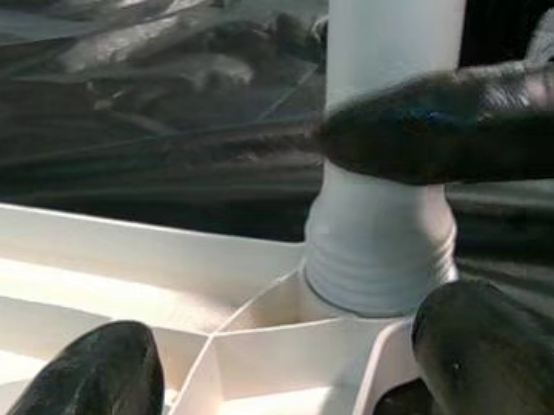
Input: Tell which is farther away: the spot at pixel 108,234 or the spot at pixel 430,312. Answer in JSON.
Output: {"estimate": "spot at pixel 108,234"}
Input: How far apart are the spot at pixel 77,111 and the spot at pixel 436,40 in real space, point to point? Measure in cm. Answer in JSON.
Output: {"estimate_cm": 25.8}
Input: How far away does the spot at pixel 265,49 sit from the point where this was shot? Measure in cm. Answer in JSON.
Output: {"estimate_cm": 42.8}
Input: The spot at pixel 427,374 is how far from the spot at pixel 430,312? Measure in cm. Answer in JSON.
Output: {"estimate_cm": 1.0}
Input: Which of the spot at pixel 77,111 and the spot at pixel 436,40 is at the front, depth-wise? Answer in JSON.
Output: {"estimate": "spot at pixel 436,40"}
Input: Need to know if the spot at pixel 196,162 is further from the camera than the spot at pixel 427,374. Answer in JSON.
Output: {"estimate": true}
